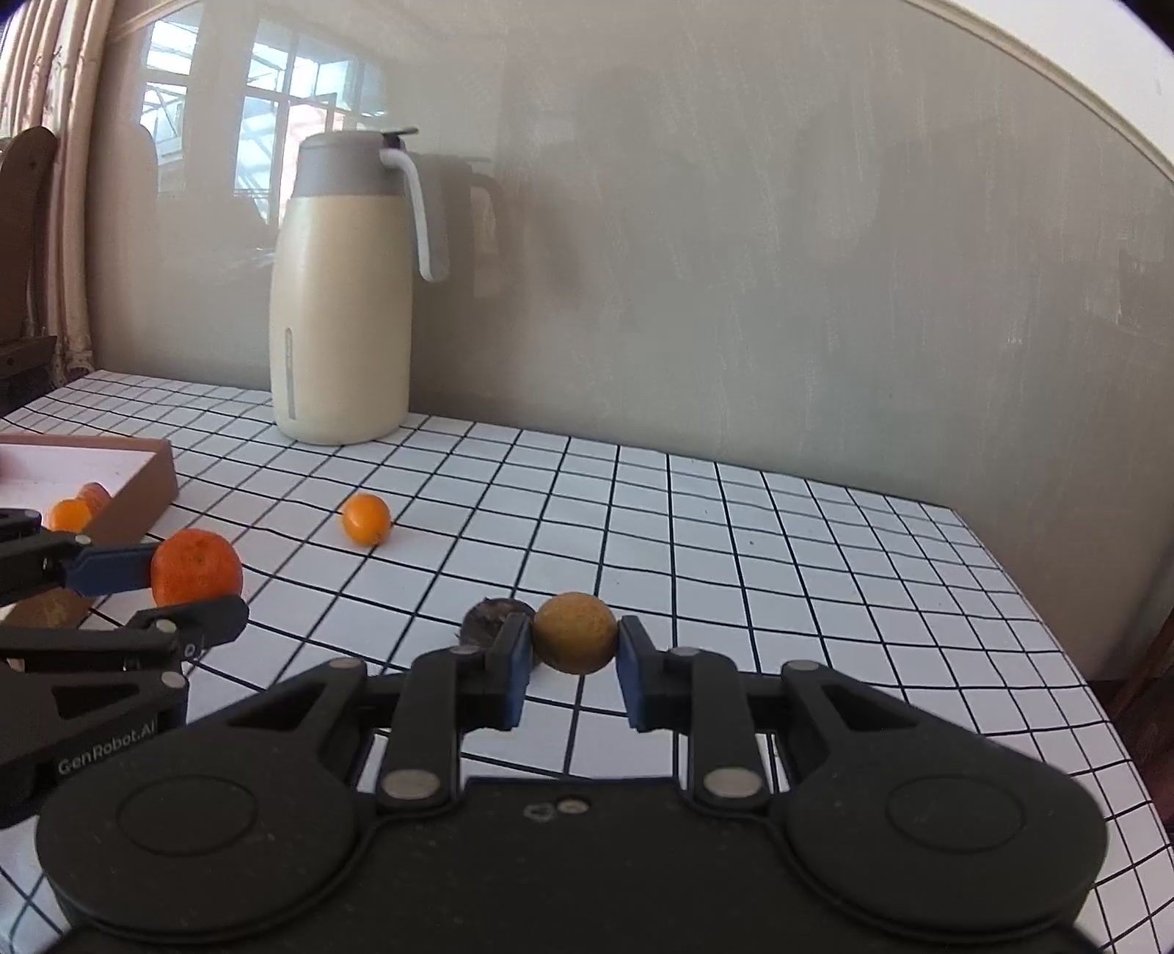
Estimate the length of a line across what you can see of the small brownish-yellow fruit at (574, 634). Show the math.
Actual span ≈ 2.2 cm
Edge pixels: (574, 592), (574, 674)
Span in the image = 674 - 592 = 82 px
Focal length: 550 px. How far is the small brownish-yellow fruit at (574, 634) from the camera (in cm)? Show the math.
Depth = focal length * actual span / span in the image = 550 * 2.2 / 82 = 14.8 cm
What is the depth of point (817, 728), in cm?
6.7
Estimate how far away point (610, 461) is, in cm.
49.6
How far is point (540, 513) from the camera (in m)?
0.399
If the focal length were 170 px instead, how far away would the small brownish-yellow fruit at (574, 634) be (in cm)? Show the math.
Depth = focal length * actual span / span in the image = 170 * 2.2 / 82 = 4.6 cm
